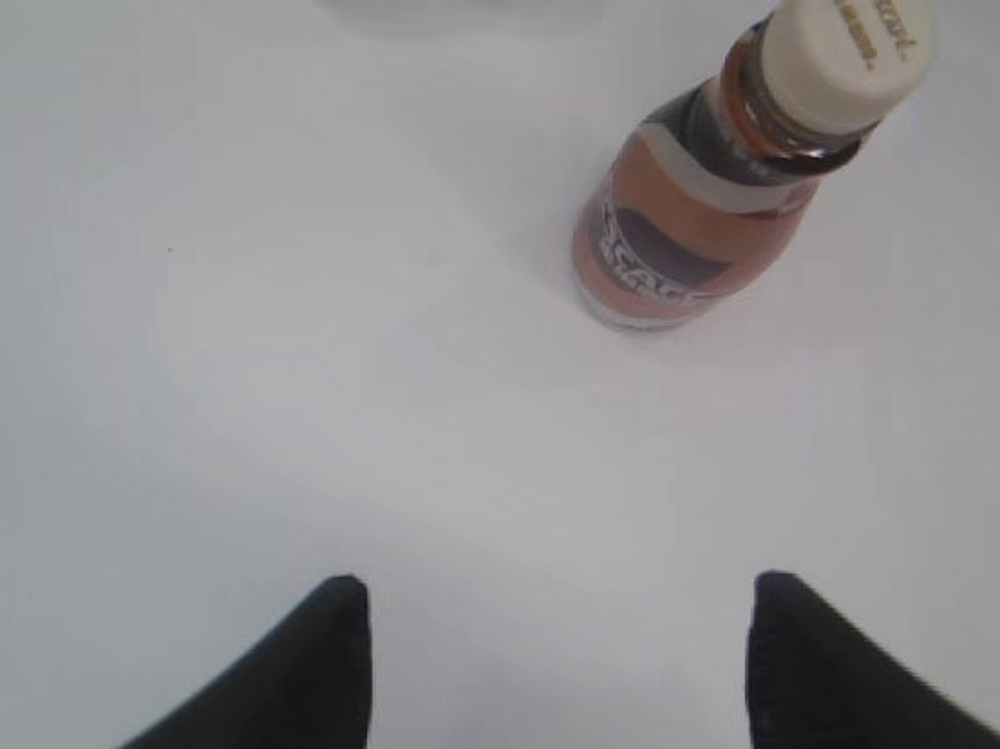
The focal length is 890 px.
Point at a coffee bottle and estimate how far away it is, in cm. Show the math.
Pixel: (727, 172)
Edge pixels: (695, 89), (809, 203)
Span in pixels = √((809 - 695)² + (203 - 89)²) = 161 px
Physical span ≈ 4.0 cm
Distance = focal length × physical span / span in pixels = 890 × 4.0 / 161 = 22.1 cm
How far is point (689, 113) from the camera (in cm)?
22.2
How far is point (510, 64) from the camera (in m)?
0.330
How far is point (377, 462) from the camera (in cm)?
30.2
